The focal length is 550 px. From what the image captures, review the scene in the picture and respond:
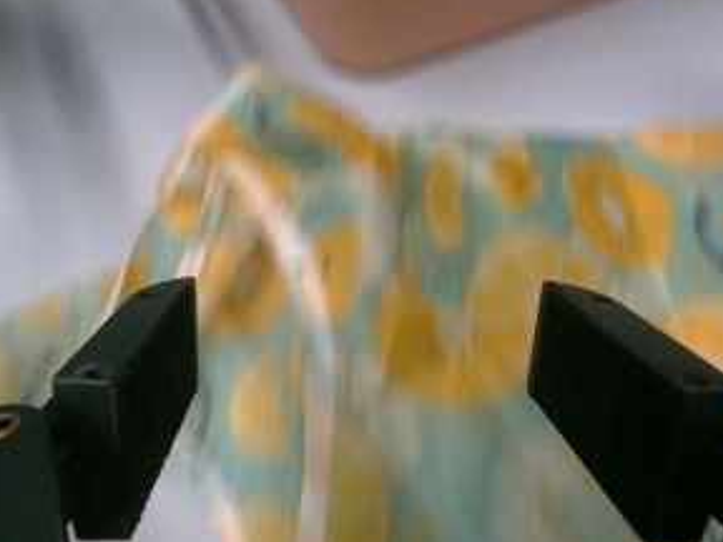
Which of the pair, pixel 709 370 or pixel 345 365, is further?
pixel 345 365

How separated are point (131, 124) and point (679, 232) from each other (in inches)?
8.93

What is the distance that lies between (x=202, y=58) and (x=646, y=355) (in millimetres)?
247

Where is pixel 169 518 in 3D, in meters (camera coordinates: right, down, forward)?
(-0.058, 0.074, 0.158)

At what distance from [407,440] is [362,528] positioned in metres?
0.029

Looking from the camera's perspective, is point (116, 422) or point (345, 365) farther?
point (345, 365)

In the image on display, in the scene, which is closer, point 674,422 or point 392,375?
point 674,422

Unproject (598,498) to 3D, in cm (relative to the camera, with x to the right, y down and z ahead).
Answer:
(6.6, 6.4, 15.9)

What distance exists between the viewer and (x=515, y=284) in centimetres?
19.1

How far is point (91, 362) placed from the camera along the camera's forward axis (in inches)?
2.66

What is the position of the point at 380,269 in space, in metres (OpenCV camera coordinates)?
(0.006, 0.000, 0.194)

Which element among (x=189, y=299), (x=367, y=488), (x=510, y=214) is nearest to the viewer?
(x=189, y=299)

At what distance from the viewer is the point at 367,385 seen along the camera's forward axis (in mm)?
177

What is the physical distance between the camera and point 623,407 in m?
0.081

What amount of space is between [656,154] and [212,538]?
20.9 centimetres

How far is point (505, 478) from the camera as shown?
163 mm

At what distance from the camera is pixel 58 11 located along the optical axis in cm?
28.3

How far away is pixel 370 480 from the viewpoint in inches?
6.38

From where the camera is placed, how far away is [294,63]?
259mm

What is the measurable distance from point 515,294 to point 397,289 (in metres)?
0.039

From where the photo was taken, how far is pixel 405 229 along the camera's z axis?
20.4cm

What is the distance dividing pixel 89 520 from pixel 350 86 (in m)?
0.221

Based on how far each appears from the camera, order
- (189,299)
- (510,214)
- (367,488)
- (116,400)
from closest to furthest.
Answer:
1. (116,400)
2. (189,299)
3. (367,488)
4. (510,214)
